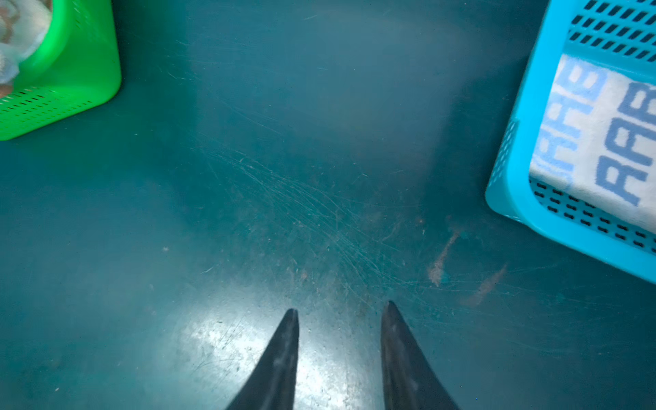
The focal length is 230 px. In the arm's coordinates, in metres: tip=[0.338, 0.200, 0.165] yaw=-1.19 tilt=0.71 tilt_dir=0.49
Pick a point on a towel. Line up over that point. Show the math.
Towel: pixel (595, 146)
Going straight down, the gripper lands at: (340, 279)
Error right in the image: about 0.253 m
Error up in the image: about 0.117 m
Image right, in the arm's axes = (cos(yaw), sin(yaw)) = (cos(-1.19), sin(-1.19)) = (0.372, -0.928)
Image up, in the arm's axes = (-sin(yaw), cos(yaw)) = (0.928, 0.372)
Move = error right * image right + error up * image up = 0.253 * (0.372, -0.928) + 0.117 * (0.928, 0.372) = (0.203, -0.191) m
New position = tip + move = (0.338, 0.200) + (0.203, -0.191) = (0.541, 0.009) m
Distance to move = sqrt(0.203^2 + (-0.191)^2) = 0.279 m
Lined up already (within 0.02 m)? 0.279 >= 0.02, so no
